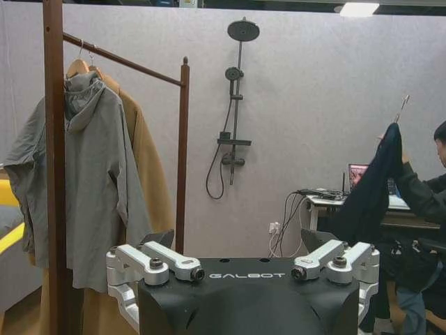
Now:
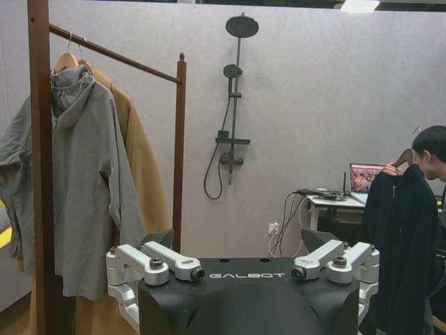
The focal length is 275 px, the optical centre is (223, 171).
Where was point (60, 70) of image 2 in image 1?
[72, 75]
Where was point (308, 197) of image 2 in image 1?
[308, 196]
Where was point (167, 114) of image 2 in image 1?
[170, 116]
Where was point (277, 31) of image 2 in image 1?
[277, 35]
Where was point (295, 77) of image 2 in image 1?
[295, 79]
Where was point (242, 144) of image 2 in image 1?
[243, 145]
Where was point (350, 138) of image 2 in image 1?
[350, 139]
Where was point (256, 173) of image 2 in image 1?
[257, 173]
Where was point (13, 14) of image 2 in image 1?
[21, 19]
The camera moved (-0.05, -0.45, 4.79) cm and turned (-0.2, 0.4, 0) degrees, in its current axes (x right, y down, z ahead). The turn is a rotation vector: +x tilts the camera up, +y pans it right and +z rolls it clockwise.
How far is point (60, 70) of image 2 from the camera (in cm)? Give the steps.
In image 1: (72, 75)
Lens distortion: small
With the camera's turn undone = (72, 75) rotated by (0.2, -0.4, 0) degrees = (69, 74)
Parallax in x = 69 - 60 = 9 px, too small to triangulate
Estimated depth ≈ 80.9 cm
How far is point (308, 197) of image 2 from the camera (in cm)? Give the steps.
In image 1: (308, 196)
Lens distortion: small
With the camera's turn undone = (308, 196) rotated by (0.2, -0.4, 0) degrees = (306, 195)
Parallax in x = 306 - 308 = -2 px, too small to triangulate
Estimated depth ≈ 190.7 cm
